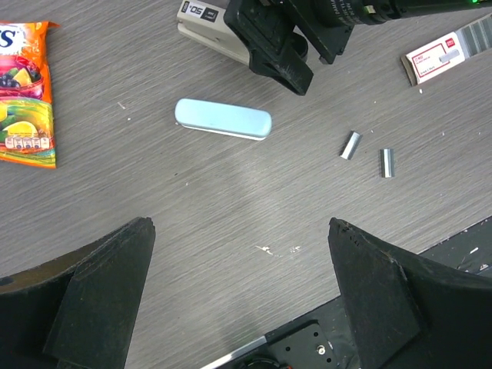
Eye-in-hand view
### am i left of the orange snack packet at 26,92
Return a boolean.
false

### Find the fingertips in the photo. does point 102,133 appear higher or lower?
higher

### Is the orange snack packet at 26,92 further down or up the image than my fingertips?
up

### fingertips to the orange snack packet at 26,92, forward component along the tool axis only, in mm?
203 millimetres

